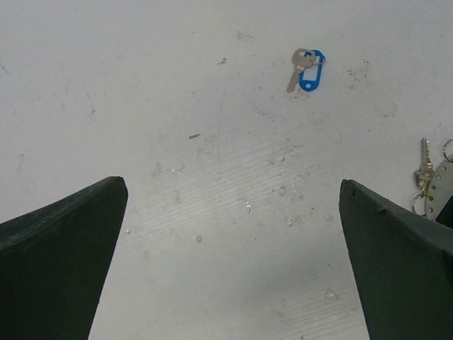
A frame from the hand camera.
TCP lateral offset to the blue tag:
right 7.4 cm
fingertip plane to the blue tag:
22.2 cm
